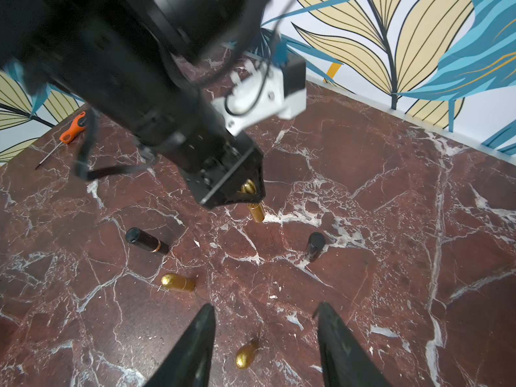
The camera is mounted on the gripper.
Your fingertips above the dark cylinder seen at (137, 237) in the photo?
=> No
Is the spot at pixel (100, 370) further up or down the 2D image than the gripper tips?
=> Down
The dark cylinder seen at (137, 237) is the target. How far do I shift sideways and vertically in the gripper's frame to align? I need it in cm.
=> Left by 16.7 centimetres and down by 8.9 centimetres
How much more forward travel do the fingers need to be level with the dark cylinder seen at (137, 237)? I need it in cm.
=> 16.5 centimetres
